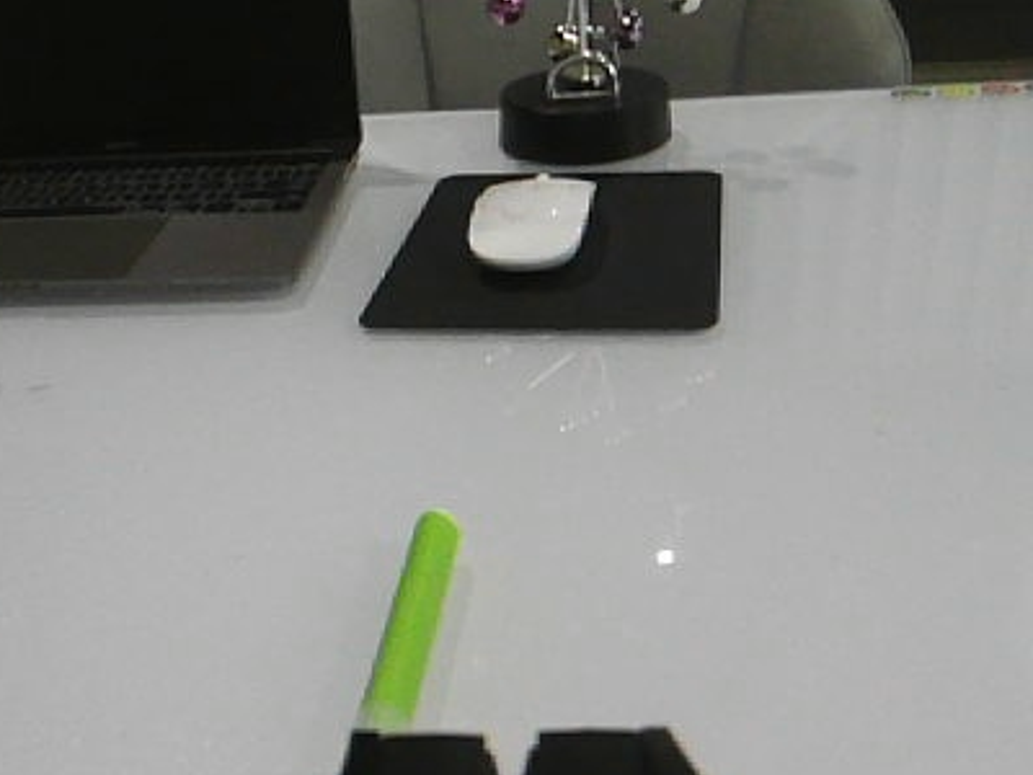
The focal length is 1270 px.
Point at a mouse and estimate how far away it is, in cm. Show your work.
Pixel: (525, 218)
Opposite edges: (471, 222), (587, 222)
Span in pixels = 587 - 471 = 116 px
True span ≈ 5.8 cm
Depth = focal length * true span / span in pixels = 1270 * 5.8 / 116 = 63.5 cm
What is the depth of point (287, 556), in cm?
43.2
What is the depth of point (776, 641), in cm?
37.7
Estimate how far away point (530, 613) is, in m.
0.40
